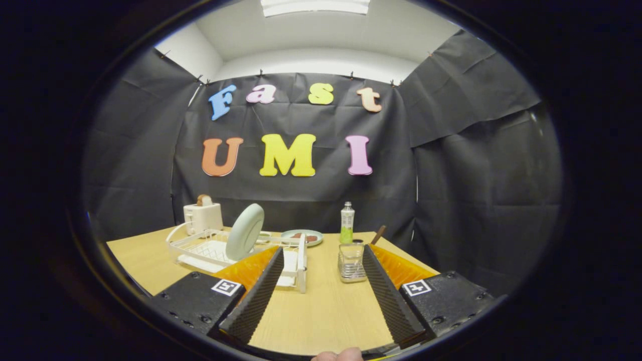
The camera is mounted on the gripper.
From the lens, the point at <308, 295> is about twenty-seven centimetres away.
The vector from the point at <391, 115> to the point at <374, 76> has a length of fifty-two centimetres.
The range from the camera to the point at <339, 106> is one hundred seven centimetres.
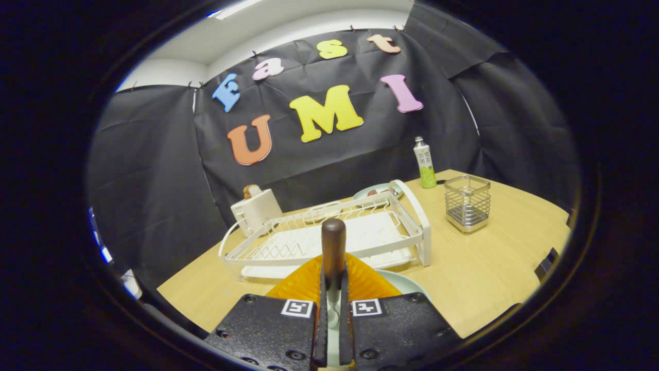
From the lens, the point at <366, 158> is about eighty-four centimetres away.
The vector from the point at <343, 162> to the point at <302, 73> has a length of sixty-nine centimetres.
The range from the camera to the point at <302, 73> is seventy-five centimetres.
